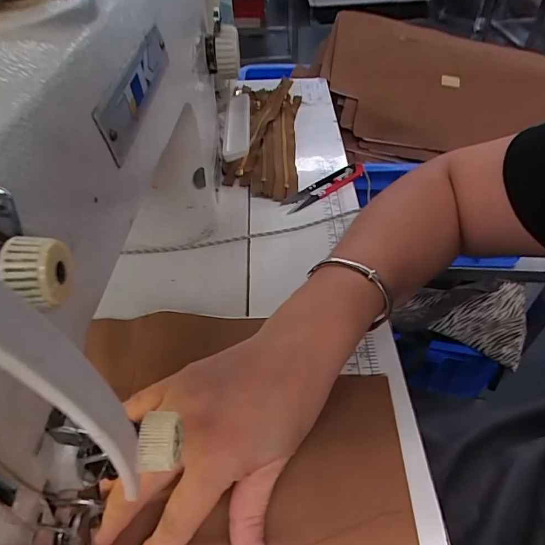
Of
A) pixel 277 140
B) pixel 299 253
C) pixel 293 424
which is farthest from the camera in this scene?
pixel 277 140

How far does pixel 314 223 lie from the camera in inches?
16.18

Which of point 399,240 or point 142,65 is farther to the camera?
point 399,240

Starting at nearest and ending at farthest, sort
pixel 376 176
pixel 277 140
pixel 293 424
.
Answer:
1. pixel 293 424
2. pixel 277 140
3. pixel 376 176

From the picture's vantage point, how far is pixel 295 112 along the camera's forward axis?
1.835 feet

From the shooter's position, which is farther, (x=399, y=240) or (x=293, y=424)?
(x=399, y=240)

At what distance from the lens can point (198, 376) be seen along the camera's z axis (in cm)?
23.7

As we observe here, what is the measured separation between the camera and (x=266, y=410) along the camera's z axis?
0.219 meters

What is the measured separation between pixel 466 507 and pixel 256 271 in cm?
28.5

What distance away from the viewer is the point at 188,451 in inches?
8.02

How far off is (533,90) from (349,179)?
44.5 cm

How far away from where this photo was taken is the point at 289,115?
54.2 cm

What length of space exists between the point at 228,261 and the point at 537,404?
14.09 inches

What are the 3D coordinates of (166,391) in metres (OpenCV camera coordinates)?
(-0.061, 0.069, 0.243)

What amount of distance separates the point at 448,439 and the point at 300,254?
23.7cm

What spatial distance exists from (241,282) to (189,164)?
107 millimetres

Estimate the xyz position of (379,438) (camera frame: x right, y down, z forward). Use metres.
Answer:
(0.069, 0.107, 0.270)

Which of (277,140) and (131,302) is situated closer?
(131,302)

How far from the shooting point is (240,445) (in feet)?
0.676

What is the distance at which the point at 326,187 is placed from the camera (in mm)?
447

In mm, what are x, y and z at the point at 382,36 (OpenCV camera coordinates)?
(180, -387, 702)

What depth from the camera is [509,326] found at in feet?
2.463

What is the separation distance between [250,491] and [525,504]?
305mm
